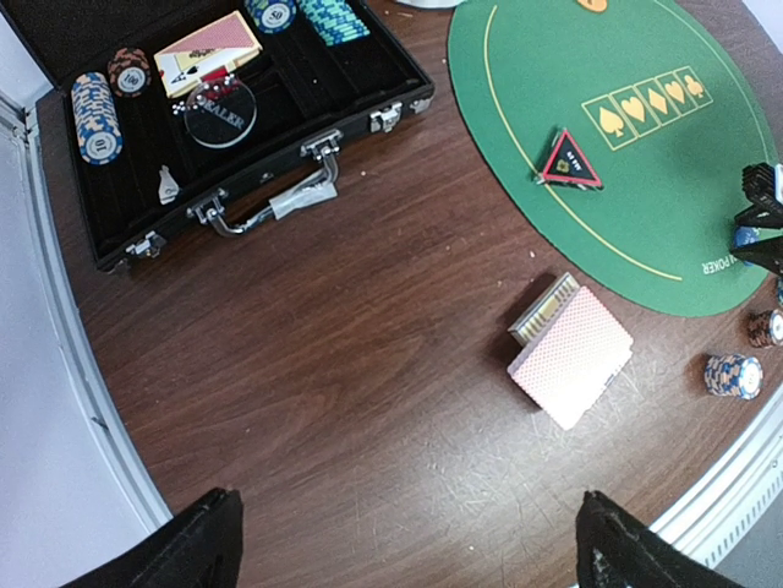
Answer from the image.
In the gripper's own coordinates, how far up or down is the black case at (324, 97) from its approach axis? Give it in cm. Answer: up: 12 cm
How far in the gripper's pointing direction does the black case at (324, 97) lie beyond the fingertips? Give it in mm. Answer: 284 mm
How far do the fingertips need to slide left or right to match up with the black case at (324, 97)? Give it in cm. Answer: left: 7 cm
